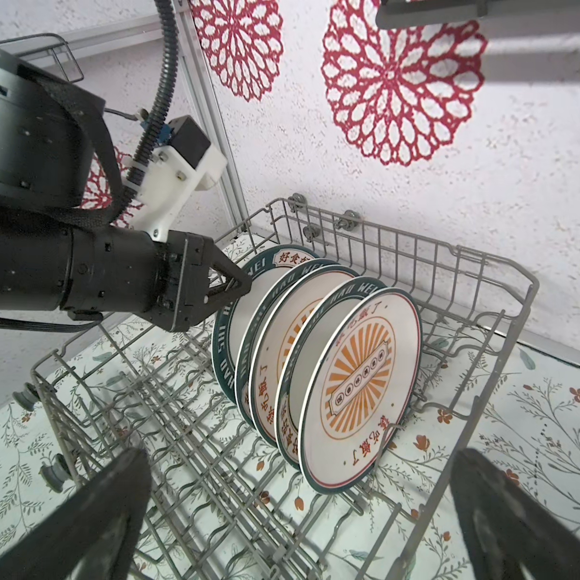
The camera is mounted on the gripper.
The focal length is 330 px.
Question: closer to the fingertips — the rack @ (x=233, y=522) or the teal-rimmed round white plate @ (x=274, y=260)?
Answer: teal-rimmed round white plate

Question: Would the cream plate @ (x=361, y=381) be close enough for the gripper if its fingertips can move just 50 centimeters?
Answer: yes

